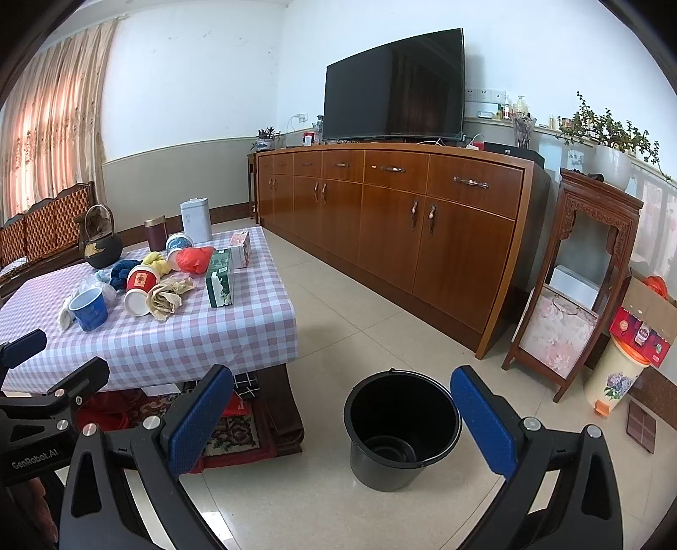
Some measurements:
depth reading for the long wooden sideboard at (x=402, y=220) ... 42.8 inches
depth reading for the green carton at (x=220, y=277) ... 14.3 inches
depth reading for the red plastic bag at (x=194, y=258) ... 17.9 inches
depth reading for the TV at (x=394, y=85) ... 43.8 inches
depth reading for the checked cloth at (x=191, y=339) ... 13.3 inches
